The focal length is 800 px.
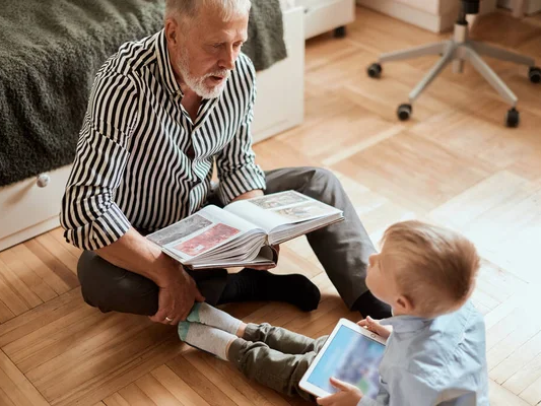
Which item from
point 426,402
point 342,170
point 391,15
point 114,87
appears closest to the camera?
point 426,402

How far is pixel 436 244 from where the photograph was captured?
4.30 feet

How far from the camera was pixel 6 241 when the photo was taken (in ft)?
7.20

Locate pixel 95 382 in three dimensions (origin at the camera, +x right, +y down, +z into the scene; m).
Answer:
(-0.39, 0.40, 1.78)

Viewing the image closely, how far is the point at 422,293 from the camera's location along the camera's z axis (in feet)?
4.41

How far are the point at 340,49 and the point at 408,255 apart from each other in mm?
2041

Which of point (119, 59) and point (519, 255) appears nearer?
point (119, 59)

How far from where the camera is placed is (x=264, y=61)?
8.04 feet

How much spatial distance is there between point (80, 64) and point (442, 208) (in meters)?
1.08

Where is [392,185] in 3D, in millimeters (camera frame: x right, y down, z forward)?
(368, -54, 2422)

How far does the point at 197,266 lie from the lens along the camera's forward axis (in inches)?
66.0

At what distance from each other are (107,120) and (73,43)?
1.60ft

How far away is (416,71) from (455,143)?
0.55 meters

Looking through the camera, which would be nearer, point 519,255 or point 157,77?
point 157,77

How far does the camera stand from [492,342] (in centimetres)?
184

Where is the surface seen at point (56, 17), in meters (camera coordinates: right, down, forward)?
(-0.58, -0.50, 2.20)

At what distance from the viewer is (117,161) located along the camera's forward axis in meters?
1.72

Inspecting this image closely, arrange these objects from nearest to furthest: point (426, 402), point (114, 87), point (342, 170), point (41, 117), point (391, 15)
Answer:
point (426, 402), point (114, 87), point (41, 117), point (342, 170), point (391, 15)

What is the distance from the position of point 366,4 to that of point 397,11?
0.17m

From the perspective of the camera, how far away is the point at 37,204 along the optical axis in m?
2.18

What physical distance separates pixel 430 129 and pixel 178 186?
114 centimetres

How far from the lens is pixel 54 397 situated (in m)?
1.74

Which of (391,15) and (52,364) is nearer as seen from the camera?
(52,364)
